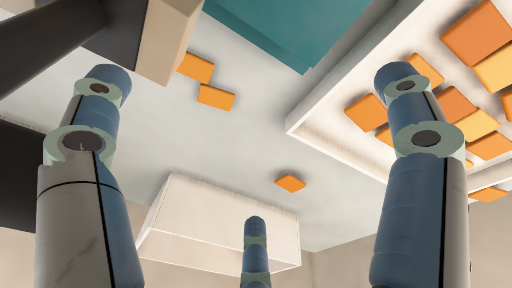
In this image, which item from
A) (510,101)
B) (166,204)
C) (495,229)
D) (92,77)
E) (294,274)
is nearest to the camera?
(92,77)

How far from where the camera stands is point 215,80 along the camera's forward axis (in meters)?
0.522

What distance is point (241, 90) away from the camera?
538 millimetres

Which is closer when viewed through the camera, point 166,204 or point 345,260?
point 166,204

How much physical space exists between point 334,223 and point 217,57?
3.203 feet

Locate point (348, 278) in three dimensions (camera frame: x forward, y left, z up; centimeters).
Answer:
(215.9, -93.3, -135.7)

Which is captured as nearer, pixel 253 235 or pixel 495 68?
pixel 253 235

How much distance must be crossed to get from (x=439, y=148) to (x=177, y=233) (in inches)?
30.45

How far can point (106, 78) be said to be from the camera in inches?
3.71

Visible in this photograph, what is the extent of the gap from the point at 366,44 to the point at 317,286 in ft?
9.058

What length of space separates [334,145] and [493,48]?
365mm

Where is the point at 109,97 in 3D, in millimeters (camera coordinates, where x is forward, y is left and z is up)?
(88, 60, 19)

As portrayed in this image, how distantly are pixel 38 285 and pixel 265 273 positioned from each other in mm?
111

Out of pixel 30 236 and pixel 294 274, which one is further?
pixel 294 274

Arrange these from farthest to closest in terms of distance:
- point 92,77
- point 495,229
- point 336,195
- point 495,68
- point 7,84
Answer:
point 495,229, point 336,195, point 495,68, point 7,84, point 92,77

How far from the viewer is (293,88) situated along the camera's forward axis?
0.524 metres

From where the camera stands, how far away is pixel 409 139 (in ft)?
0.227

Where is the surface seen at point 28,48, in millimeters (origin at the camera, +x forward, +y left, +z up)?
(151, 161, 67)

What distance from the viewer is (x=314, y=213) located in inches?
39.94

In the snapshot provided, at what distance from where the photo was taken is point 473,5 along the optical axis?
372 mm

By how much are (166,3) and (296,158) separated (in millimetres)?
588

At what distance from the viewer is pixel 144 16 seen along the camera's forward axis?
0.729ft

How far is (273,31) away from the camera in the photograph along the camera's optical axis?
300 mm
